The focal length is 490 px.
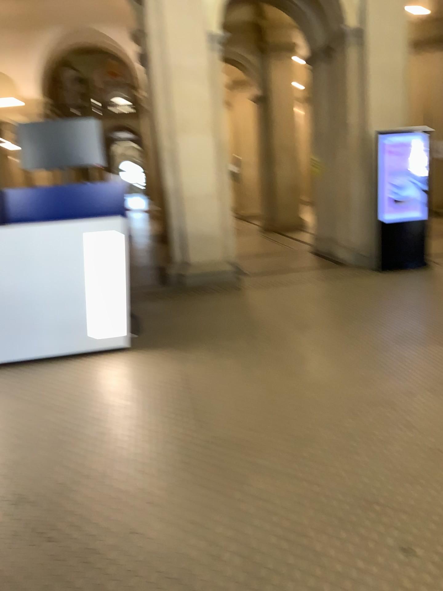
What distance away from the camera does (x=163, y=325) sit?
16.0ft

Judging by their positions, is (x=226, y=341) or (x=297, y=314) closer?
(x=226, y=341)

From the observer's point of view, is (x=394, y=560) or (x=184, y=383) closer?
(x=394, y=560)

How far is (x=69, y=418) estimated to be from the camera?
3129mm

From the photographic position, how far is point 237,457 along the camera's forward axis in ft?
8.34

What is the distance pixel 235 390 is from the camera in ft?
10.9

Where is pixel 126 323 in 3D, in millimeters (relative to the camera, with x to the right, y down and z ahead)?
(-843, 260, 4363)

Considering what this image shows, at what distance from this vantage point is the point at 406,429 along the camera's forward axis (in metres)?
2.67

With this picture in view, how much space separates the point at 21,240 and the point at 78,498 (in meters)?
2.38

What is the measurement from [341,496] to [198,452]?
0.79 meters

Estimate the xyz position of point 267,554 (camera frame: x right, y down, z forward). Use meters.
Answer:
(0.17, 0.99, 1.88)

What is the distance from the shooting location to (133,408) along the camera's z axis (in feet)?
10.5

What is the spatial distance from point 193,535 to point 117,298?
2.56 m

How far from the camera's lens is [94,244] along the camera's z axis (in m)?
4.11

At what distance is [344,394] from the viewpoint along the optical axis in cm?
312

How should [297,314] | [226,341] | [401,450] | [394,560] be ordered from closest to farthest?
[394,560] → [401,450] → [226,341] → [297,314]

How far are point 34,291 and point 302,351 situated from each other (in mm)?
2250

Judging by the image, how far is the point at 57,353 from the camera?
4258 millimetres

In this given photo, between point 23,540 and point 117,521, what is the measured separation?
391mm

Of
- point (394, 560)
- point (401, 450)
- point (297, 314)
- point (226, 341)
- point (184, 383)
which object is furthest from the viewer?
point (297, 314)

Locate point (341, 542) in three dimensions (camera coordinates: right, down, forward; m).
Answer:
(0.46, 0.96, 1.91)

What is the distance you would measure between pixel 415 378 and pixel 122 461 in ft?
6.42
